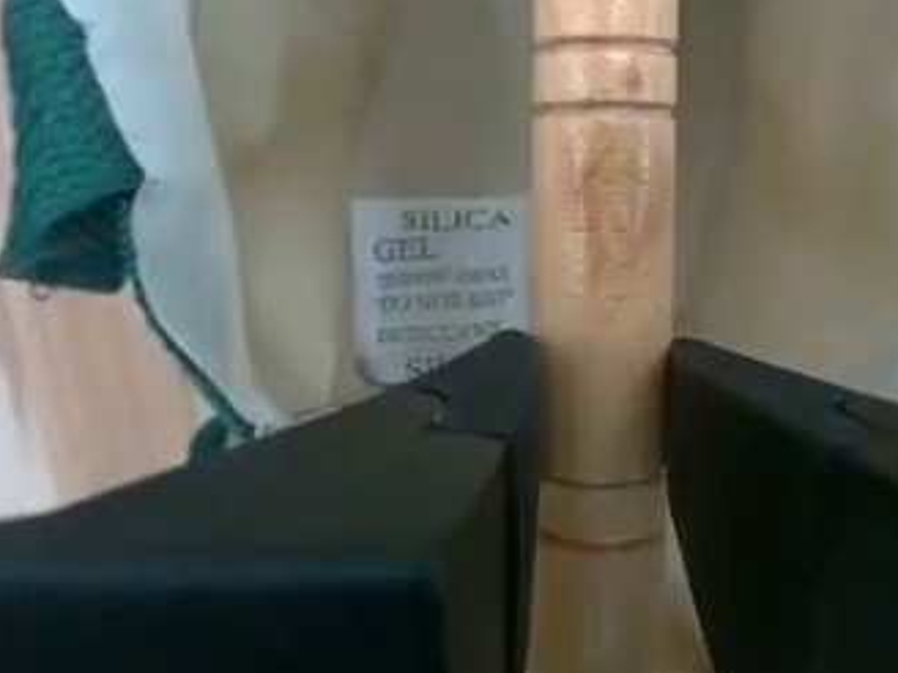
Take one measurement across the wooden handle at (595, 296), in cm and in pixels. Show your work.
Actual size ≈ 1.6 cm
Opposite edges: (531, 296), (671, 297)
Size in pixels = √((671 - 531)² + (297 - 296)²) = 140 px
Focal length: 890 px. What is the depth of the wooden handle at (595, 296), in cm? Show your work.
Distance = focal length × actual size / size in pixels = 890 × 1.6 / 140 = 10.2 cm
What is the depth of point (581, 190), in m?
0.10
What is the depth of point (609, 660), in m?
0.10
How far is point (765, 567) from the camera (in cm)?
7.2
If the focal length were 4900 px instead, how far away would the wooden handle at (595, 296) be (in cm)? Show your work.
Distance = focal length × actual size / size in pixels = 4900 × 1.6 / 140 = 56.0 cm
